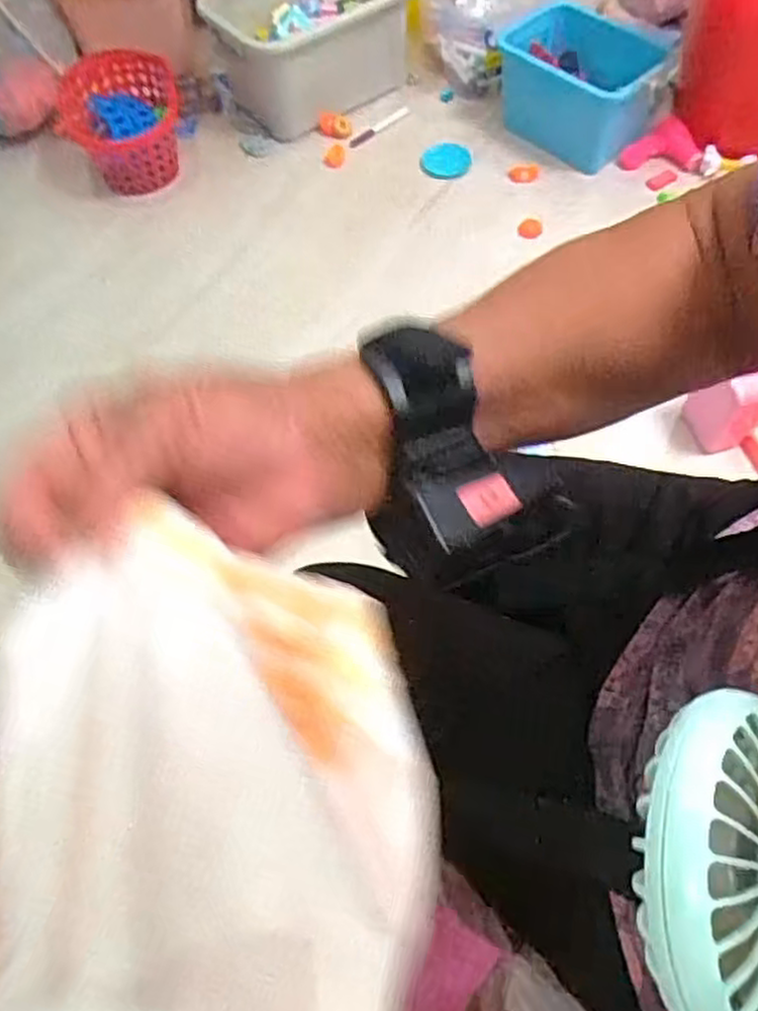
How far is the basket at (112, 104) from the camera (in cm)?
136.7
